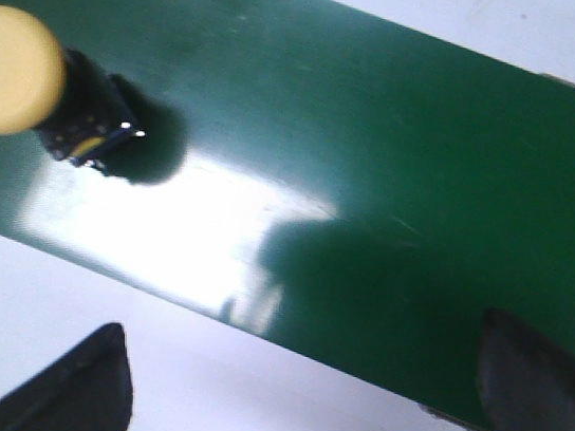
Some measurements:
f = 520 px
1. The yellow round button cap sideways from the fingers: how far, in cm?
Approximately 8.7 centimetres left.
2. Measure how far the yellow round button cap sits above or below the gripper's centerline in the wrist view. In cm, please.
Looks like 5.8 centimetres up.
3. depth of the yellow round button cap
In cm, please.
Its depth is about 15.4 centimetres.
